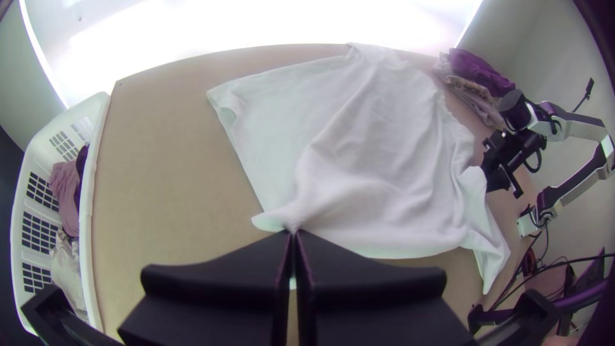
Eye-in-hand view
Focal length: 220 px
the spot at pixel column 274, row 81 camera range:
42.3 cm.
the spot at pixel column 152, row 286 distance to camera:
3.8 cm.
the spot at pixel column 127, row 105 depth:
36.1 cm.
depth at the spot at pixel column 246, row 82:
41.4 cm.
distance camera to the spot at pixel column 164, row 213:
27.6 cm.
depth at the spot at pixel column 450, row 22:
67.0 cm.
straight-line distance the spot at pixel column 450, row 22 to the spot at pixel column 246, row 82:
107.6 cm.
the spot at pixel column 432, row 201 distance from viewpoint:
31.7 cm.
